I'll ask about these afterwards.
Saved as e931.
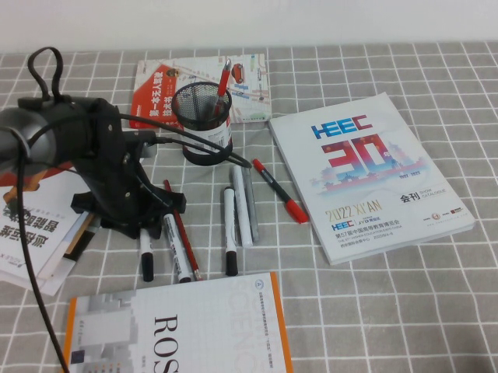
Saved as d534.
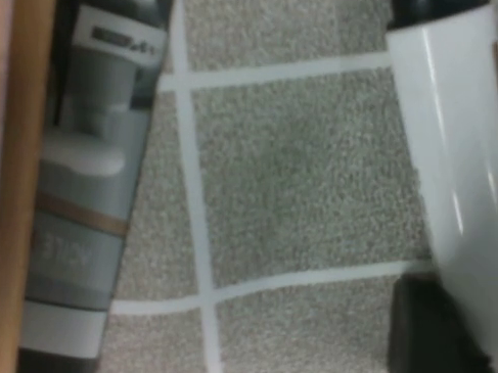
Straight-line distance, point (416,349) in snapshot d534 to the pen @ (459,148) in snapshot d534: 31mm.
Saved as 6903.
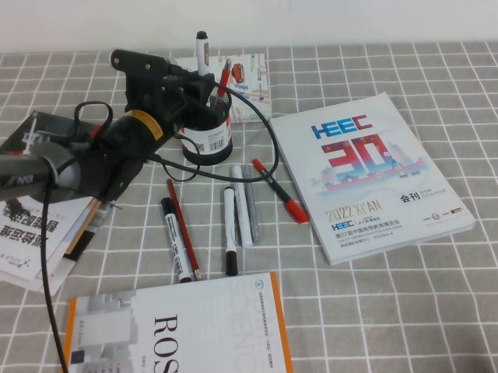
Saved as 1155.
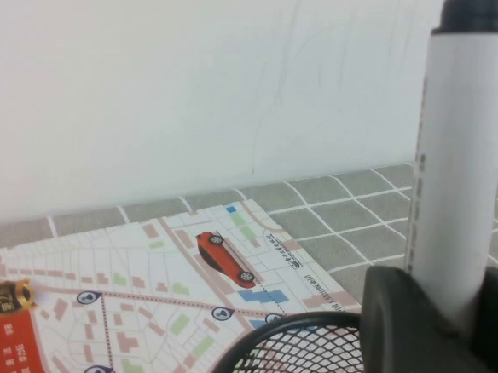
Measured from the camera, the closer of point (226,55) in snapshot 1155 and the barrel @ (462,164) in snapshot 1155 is the barrel @ (462,164) in snapshot 1155.
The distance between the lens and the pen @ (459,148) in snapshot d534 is 94mm.
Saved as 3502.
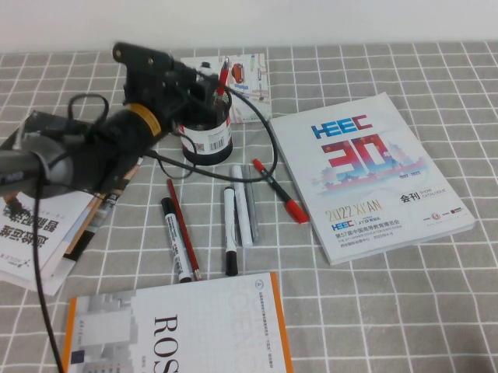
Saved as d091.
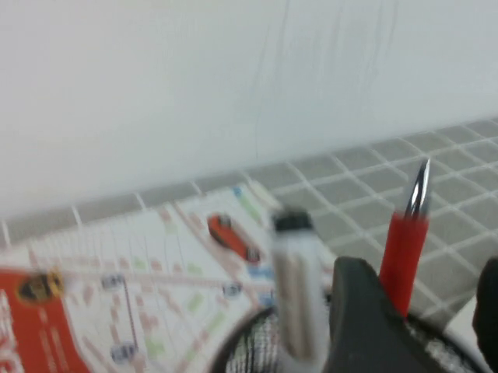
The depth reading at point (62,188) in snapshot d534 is 107mm.
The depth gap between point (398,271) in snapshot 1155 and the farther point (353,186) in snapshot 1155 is 357mm.
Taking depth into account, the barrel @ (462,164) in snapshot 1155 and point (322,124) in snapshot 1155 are 342mm apart.
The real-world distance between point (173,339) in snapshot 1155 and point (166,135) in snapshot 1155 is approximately 157mm.
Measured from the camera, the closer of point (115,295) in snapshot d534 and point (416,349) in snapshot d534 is point (416,349) in snapshot d534.
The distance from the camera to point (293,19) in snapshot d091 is 375mm.
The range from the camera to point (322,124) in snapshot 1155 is 440mm.
